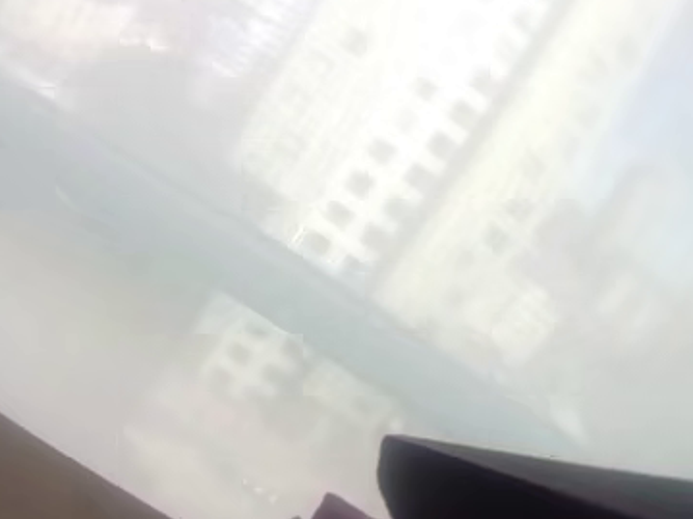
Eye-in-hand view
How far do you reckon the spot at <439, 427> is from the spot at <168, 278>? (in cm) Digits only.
33
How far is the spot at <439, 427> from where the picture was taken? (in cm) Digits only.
70
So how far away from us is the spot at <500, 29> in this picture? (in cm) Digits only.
57
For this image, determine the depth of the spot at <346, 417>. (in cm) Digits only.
69
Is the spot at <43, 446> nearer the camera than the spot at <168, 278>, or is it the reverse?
spot at <43, 446>
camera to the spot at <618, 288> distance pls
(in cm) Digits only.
64
